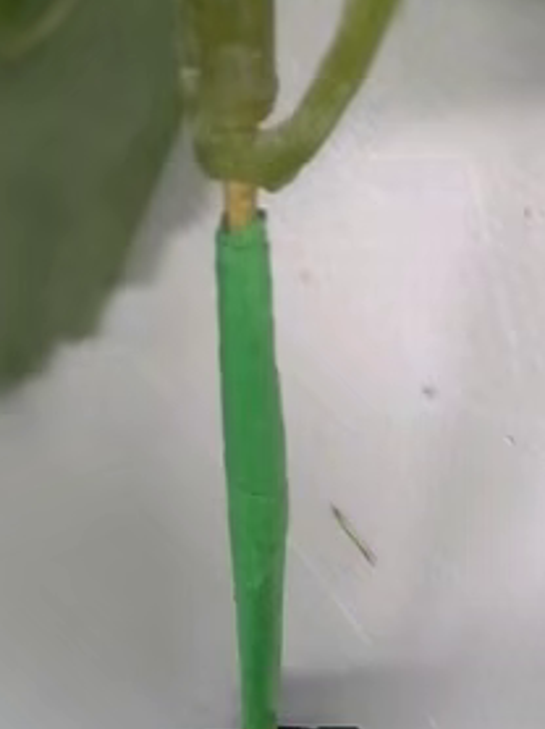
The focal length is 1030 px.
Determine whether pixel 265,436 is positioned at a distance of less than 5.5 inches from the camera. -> Yes.
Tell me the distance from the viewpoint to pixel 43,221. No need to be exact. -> About 3 inches.
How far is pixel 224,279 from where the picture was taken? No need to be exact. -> About 4 inches.
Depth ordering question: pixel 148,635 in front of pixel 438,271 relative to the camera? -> No.
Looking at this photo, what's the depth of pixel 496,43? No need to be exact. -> About 3 inches.
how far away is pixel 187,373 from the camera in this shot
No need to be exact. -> About 4 inches.
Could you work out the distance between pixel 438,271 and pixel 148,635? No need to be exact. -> About 2 inches.
